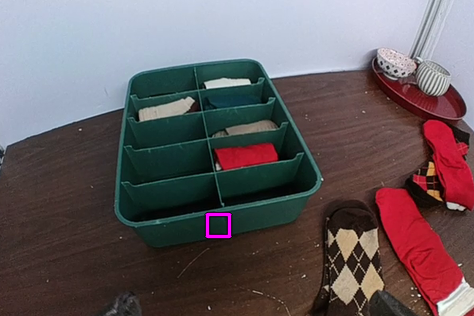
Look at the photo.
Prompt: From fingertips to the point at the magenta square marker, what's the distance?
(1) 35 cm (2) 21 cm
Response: 2

